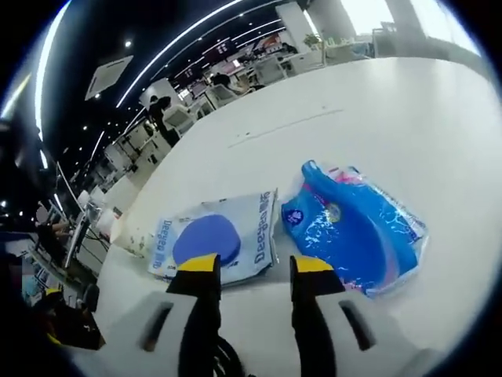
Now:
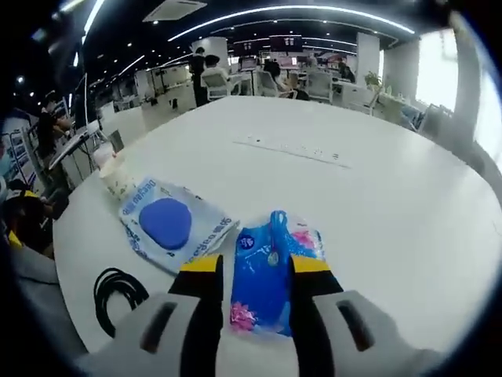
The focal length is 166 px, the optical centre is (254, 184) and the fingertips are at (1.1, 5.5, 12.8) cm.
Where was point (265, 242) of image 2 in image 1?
[313, 203]
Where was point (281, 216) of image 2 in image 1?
[313, 164]
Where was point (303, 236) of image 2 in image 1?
[342, 179]
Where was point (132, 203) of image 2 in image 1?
[158, 252]
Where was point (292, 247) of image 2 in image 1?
[345, 189]
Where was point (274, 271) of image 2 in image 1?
[345, 224]
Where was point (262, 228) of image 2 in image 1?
[300, 193]
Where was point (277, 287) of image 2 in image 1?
[361, 237]
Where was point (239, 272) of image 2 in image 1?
[307, 251]
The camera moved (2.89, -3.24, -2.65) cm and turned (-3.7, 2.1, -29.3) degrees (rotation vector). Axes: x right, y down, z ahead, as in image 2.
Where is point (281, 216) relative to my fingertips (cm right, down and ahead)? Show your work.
Match in image 1: (313, 164)
Lens distortion: too large to triangulate
Depth by eye ≈ 17.5 cm
Right of the camera ≈ 3.0 cm
Down from the camera ≈ 3.4 cm
From the fingertips = (right, down, depth) − fingertips = (3.0, 3.4, 17.5) − (1.1, 5.5, 12.8) = (1.9, -2.1, 4.7) cm
Is that point where the fingertips would close? no
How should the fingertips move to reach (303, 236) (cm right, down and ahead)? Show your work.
Match in image 1: (342, 179)
Lens distortion: too large to triangulate
Depth by eye ≈ 18.8 cm
Right of the camera ≈ 5.9 cm
Down from the camera ≈ 6.3 cm
From the fingertips = (right, down, depth) − fingertips = (5.9, 6.3, 18.8) − (1.1, 5.5, 12.8) = (4.8, 0.8, 6.0) cm
Is that point where the fingertips would close? no
